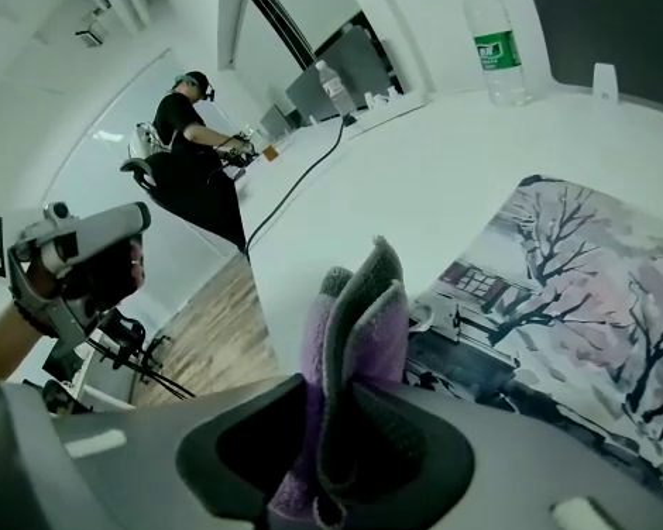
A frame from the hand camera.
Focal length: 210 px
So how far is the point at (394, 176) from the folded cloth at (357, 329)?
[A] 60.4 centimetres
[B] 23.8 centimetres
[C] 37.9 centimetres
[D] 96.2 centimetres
[B]
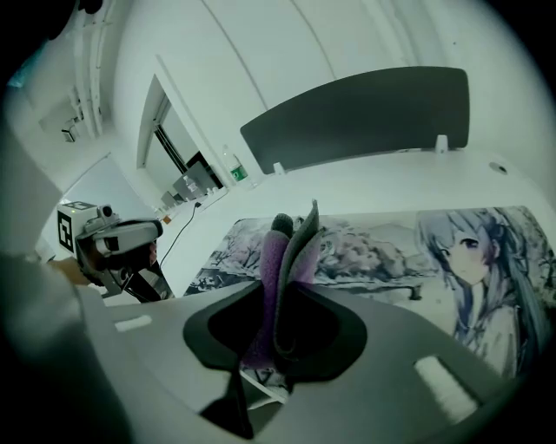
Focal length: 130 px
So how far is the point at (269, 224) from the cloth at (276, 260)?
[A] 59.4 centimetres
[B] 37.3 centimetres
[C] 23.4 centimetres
[C]
